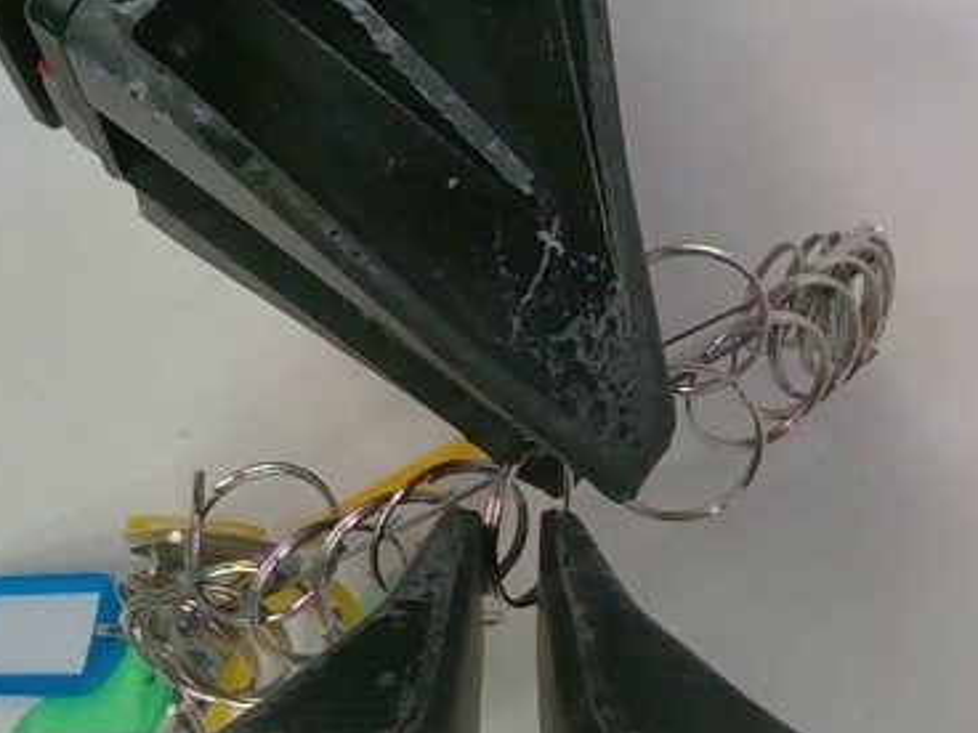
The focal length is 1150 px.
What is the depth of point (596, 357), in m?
0.14
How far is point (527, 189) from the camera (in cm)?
13.6
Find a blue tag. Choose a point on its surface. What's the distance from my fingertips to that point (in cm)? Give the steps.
Where the fingertips would meet: pixel (508, 534), depth ≈ 14.9 cm
Blue tag: pixel (22, 628), depth ≈ 21.8 cm
Forward = object depth - fingertip depth = 21.8 - 14.9 = 6.9 cm
Right of the fingertips ≈ -9.4 cm
Down from the fingertips ≈ 2.6 cm
Distance = sqrt(forward^2 + right^2 + down^2) = sqrt(6.9^2 + (-9.4)^2 + 2.6^2) = 11.9 cm
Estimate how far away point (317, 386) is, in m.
0.25
